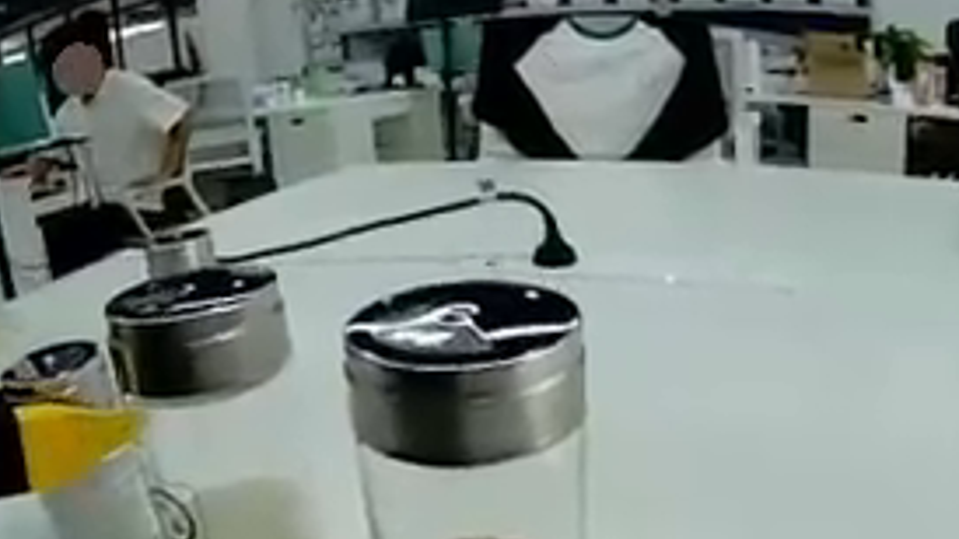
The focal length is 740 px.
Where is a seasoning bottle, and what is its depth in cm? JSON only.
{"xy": [463, 372], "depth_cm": 14.0}
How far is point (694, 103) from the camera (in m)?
1.25
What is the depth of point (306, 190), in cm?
109.6
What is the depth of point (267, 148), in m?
3.68
